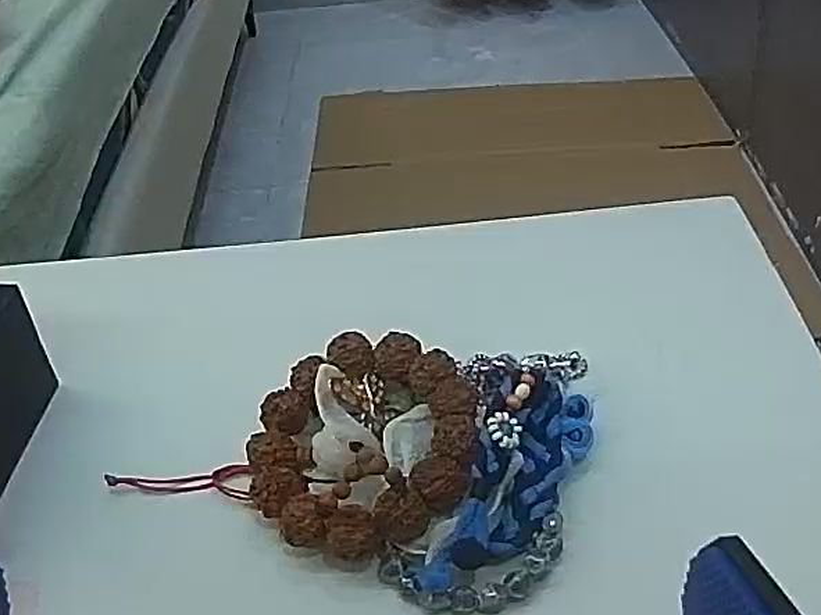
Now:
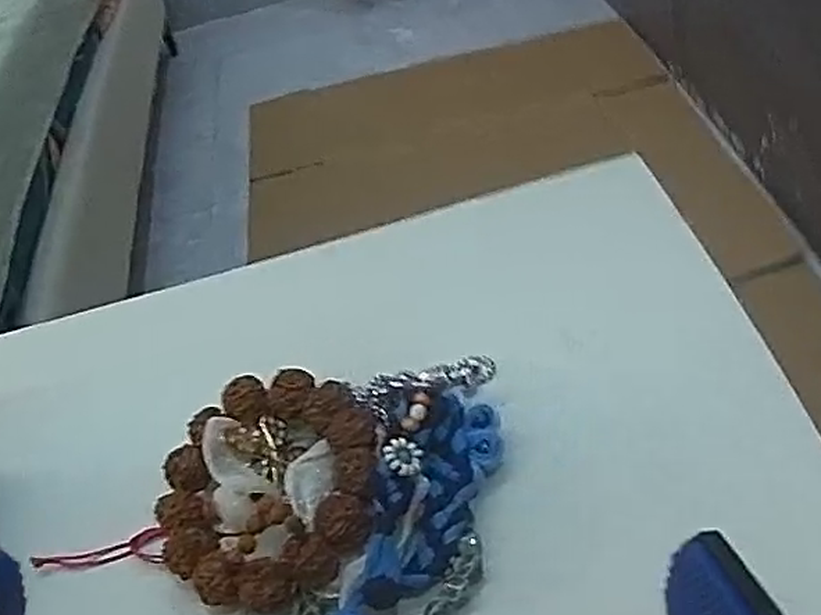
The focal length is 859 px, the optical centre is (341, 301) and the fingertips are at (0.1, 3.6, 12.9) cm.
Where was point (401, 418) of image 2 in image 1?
[505, 394]
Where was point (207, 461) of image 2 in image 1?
[317, 403]
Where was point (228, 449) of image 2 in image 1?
[334, 396]
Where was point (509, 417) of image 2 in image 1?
[600, 412]
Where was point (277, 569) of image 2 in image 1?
[369, 518]
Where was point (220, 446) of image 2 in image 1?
[328, 392]
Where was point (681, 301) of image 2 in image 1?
[761, 342]
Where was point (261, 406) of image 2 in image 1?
[367, 362]
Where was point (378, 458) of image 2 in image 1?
[480, 428]
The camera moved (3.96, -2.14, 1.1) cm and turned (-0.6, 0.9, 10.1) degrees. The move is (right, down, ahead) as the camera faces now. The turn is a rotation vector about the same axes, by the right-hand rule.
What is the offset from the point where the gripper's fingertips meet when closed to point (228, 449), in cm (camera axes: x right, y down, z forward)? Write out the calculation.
In image 1: (334, 396)
Lens distortion: small
With the camera's turn undone = (334, 396) rotated by (0.6, -0.9, -10.1) degrees = (337, 388)
Disparity in x = 337 - 228 = 109 px
Pixels from centre = 337 - 341 = -4 px
Depth = (focal length × move right - pixels from centre × move ahead) / disparity = (859 × 3.96 - (-4) × 1.1) / 109 = (3401.64 - (-4.4)) / 109 = 3406.04 / 109 = 31.2 cm
Right of the camera ≈ -4.2 cm
Down from the camera ≈ 5.5 cm
Offset = (right, down, depth) - fingertips = (-4.2, 5.5, 31.2) - (0.1, 3.6, 12.9) = (-4.3, 1.9, 18.3) cm
Between the fingers? no
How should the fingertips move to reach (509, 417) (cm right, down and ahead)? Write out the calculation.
In image 1: (600, 412)
Lens distortion: too large to triangulate
Depth by eye ≈ 32.3 cm
Right of the camera = (x - centre x) × depth / focal length = (509 - 341) × 32.3 / 859 = 6.3 cm
Down from the camera = (y - centre y) × depth / focal length = (417 - 301) × 32.3 / 859 = 4.4 cm
Offset = (right, down, depth) - fingertips = (6.3, 4.4, 32.3) - (0.1, 3.6, 12.9) = (6.2, 0.8, 19.4) cm
Between the fingers? no
